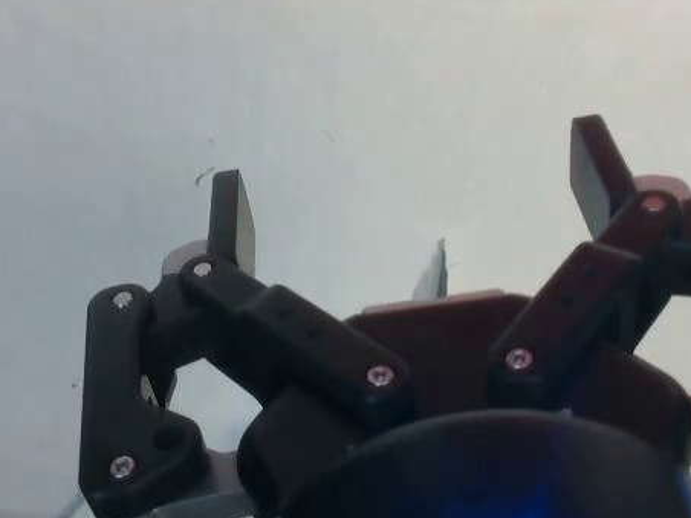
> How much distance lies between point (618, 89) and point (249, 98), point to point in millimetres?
roughly 202 millimetres
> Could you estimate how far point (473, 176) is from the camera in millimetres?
roughly 559 millimetres
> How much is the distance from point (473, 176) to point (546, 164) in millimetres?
roughly 43 millimetres
